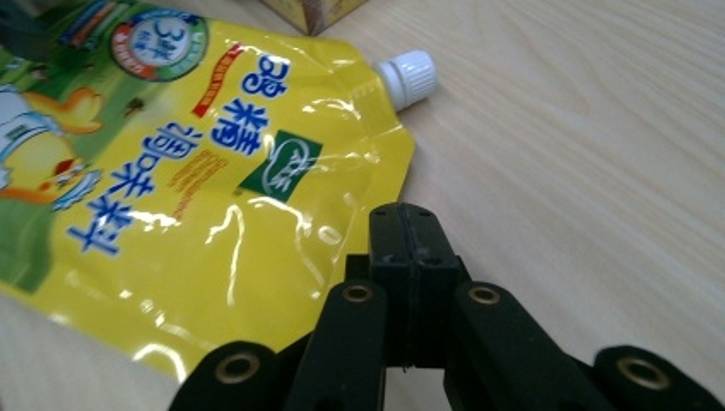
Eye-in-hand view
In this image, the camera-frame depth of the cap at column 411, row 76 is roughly 149 mm.
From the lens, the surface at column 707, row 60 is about 165 mm away.
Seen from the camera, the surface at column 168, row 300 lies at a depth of 121 mm.
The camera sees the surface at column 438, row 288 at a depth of 74 mm.
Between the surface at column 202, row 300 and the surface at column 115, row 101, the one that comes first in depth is the surface at column 202, row 300.
